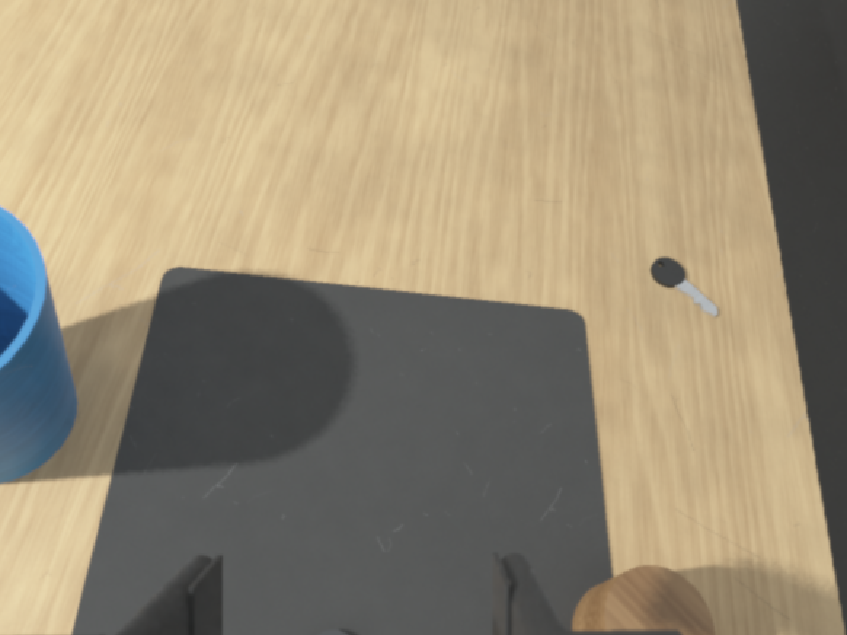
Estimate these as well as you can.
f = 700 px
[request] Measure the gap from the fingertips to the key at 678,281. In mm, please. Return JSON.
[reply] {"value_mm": 321}
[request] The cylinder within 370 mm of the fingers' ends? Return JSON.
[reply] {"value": true}
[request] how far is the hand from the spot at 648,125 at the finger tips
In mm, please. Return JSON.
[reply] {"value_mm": 419}
